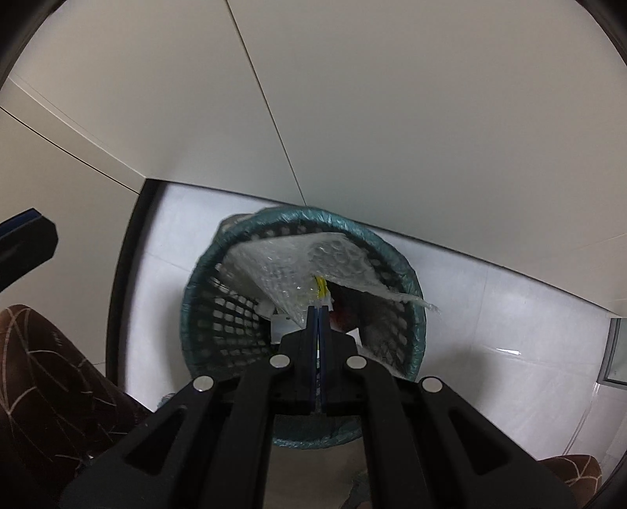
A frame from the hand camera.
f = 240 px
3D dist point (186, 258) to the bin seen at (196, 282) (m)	0.330
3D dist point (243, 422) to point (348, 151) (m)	0.214
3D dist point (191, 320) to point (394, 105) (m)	0.297
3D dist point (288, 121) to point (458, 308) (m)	0.481
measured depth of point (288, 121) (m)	0.183
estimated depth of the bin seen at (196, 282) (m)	0.255
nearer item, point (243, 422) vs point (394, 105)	point (243, 422)
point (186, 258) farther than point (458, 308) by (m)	0.077
